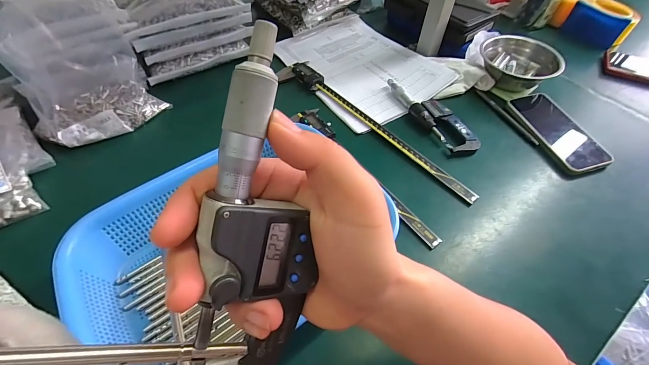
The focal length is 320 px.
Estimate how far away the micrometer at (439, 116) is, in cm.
50.2
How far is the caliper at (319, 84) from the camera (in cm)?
49.3
